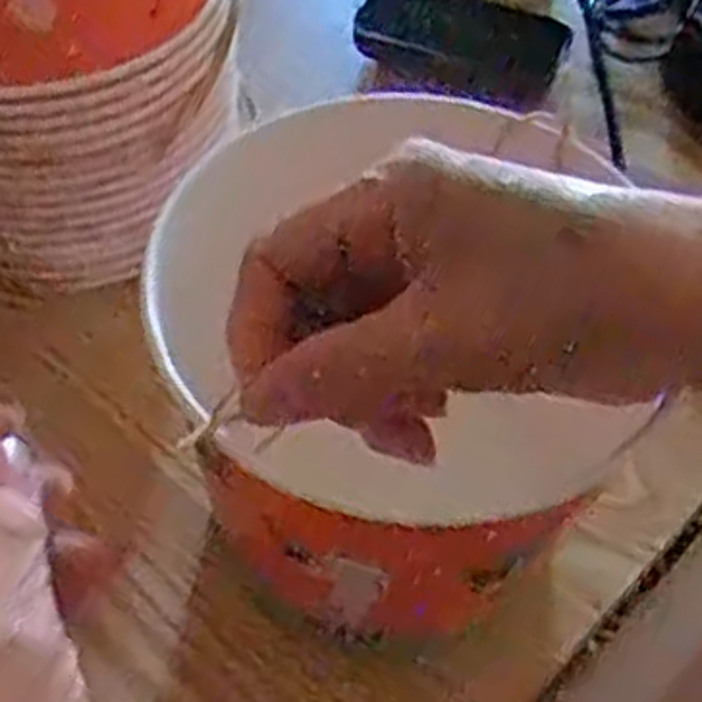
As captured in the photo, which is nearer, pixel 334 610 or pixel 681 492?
pixel 334 610

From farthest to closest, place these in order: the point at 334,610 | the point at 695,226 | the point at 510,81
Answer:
the point at 510,81, the point at 334,610, the point at 695,226

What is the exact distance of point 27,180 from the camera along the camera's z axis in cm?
45.5

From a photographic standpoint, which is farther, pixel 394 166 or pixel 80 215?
pixel 80 215

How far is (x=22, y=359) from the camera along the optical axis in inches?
20.15

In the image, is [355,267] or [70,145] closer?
[355,267]

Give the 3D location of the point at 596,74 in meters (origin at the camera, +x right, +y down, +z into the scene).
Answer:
(0.125, -0.141, 0.592)

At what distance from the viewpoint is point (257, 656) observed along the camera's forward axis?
1.325 feet

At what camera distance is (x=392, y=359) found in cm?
30.2

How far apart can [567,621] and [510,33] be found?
297mm

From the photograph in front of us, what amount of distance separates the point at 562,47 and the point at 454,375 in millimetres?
335

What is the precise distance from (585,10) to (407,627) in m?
0.371

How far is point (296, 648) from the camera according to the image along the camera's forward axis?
405mm

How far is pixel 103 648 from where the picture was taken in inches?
16.04

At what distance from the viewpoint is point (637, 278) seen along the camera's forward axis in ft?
0.931

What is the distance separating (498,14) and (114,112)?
229 mm

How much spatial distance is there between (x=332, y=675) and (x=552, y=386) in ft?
0.505

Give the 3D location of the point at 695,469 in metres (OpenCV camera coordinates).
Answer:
(0.139, 0.048, 0.469)

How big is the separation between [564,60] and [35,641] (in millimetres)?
436

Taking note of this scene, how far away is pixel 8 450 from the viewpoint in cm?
29.7

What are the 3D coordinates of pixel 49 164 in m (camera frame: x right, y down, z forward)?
(-0.117, -0.072, 0.450)

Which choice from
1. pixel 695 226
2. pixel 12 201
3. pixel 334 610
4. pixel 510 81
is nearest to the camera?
pixel 695 226

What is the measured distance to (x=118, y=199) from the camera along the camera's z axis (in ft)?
1.534
